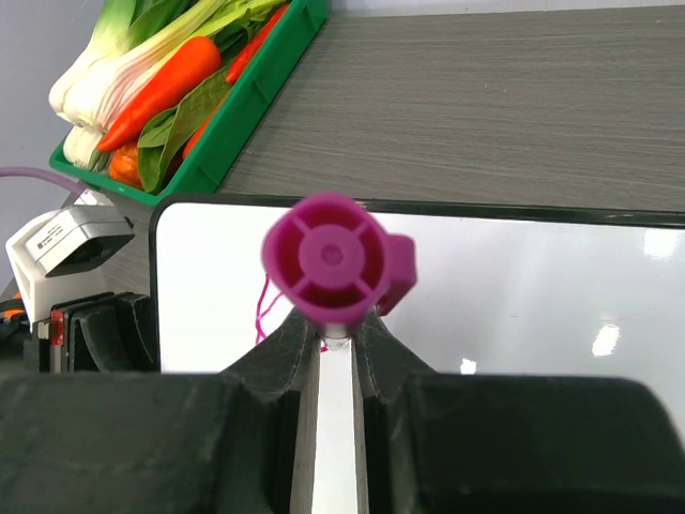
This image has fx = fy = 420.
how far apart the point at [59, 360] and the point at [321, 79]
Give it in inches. 16 in
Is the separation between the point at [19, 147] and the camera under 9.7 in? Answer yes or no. no
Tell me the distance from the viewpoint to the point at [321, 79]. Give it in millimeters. 510 mm
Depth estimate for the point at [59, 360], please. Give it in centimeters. 24 cm
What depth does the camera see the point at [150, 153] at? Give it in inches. 18 in
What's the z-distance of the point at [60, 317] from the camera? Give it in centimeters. 23 cm
